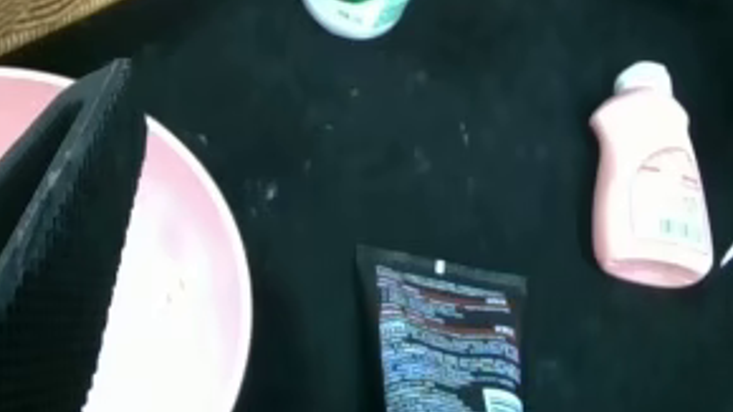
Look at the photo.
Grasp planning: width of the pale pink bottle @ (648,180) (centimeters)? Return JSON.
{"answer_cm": 4.9}
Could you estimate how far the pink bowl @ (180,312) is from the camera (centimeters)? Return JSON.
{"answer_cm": 27.2}
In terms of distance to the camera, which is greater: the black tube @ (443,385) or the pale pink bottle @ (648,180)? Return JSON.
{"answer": "pale pink bottle"}
